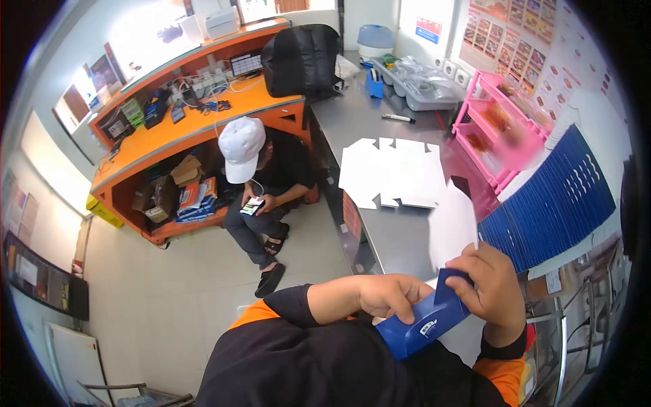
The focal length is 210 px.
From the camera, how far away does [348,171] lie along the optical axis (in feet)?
2.08

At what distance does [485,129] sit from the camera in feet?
1.73

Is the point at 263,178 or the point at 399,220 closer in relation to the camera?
the point at 399,220

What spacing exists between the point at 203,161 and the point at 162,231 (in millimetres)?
684

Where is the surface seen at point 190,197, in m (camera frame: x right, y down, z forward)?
(-0.981, -0.072, 1.382)

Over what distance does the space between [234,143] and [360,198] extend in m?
0.46

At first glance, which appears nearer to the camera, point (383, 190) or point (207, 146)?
point (383, 190)

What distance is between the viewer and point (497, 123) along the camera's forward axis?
1.764 feet

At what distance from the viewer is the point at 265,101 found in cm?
84.1

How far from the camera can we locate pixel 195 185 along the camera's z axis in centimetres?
142.9

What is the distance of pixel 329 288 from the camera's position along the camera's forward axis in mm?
282

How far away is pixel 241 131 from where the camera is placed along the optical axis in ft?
2.17

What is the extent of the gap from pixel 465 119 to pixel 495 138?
0.28m

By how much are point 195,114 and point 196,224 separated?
85.4cm

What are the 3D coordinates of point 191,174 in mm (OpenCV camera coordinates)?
(-997, -255, 1396)

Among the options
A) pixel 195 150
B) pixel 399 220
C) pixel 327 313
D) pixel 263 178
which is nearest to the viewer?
pixel 327 313

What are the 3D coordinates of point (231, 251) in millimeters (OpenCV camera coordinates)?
(-629, 320, 1385)

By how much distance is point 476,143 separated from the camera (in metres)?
0.70

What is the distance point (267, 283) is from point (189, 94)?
1.27 metres

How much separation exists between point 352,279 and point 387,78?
1044 mm

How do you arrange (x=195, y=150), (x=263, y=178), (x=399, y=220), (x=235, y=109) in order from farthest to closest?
(x=263, y=178)
(x=195, y=150)
(x=235, y=109)
(x=399, y=220)

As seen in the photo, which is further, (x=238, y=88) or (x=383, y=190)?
(x=238, y=88)

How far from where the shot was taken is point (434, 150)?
2.116 feet
